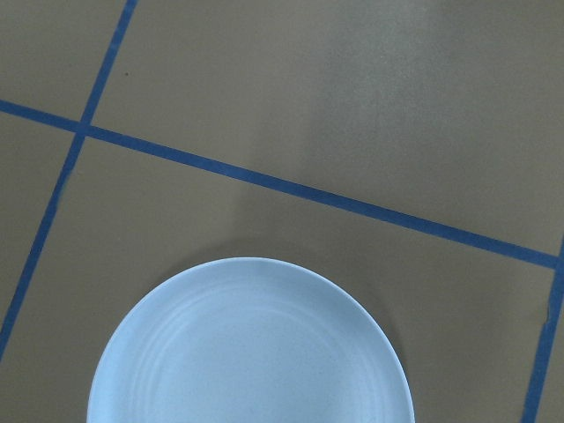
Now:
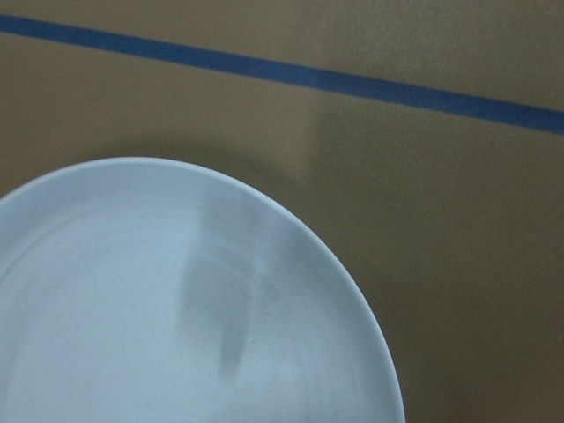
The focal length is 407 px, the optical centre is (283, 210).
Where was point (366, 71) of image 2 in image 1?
[395, 208]
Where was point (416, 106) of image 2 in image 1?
[424, 232]
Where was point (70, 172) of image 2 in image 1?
[219, 263]
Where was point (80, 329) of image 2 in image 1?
[210, 359]
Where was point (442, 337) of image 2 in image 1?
[435, 374]
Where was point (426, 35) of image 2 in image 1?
[432, 189]
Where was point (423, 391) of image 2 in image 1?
[422, 407]
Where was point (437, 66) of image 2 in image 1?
[438, 209]
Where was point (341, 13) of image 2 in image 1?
[381, 170]
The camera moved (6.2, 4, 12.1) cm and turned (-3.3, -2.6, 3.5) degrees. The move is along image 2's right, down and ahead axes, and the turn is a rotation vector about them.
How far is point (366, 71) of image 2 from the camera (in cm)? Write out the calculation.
Same point in image 1: (395, 208)
Lens distortion: small
With the camera's turn undone = (395, 208) rotated by (3.3, 2.6, -3.5) degrees = (414, 177)
Disparity in y = 177 - 71 = 106 px
Pixels from centre = 177 - 210 = -33 px
Depth = (focal length * move down - pixels from centre * move ahead) / disparity = (407 * 4 - (-33) * 12.1) / 106 = (1628 - (-399.3)) / 106 = 2027.3 / 106 = 19.1 cm
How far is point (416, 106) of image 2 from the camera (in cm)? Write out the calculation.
Same point in image 1: (424, 232)
Lens distortion: small
With the camera's turn undone = (424, 232) rotated by (3.3, 2.6, -3.5) degrees = (445, 199)
Disparity in y = 199 - 106 = 93 px
Pixels from centre = 199 - 210 = -11 px
Depth = (focal length * move down - pixels from centre * move ahead) / disparity = (407 * 4 - (-11) * 12.1) / 93 = (1628 - (-133.1)) / 93 = 1761.1 / 93 = 18.9 cm
